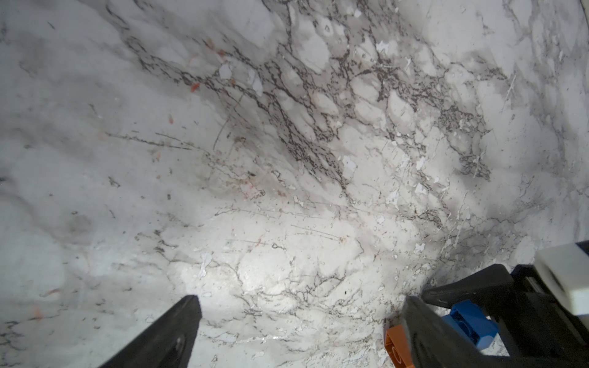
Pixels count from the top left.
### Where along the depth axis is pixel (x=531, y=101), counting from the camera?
Roughly 10.1 inches from the viewpoint.

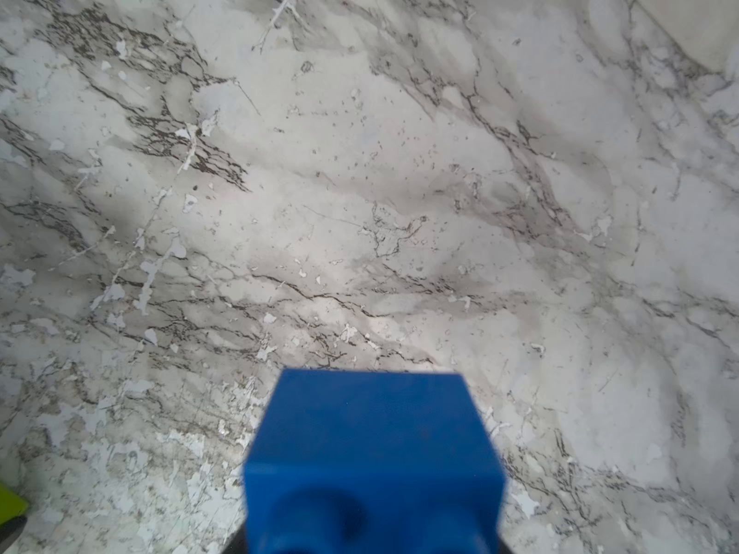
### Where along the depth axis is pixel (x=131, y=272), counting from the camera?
Roughly 6.6 inches from the viewpoint.

